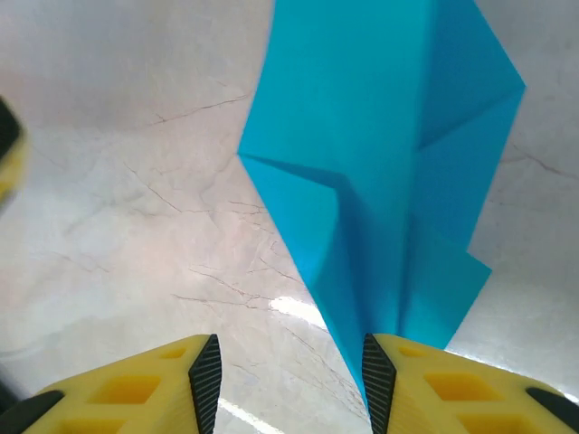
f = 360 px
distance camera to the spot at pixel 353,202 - 13.7 centimeters
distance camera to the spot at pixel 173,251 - 20.1 centimeters
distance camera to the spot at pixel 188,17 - 17.8 centimeters
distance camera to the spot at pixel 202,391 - 7.7 centimeters
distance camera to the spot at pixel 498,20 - 10.9 centimeters
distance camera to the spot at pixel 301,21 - 14.3 centimeters
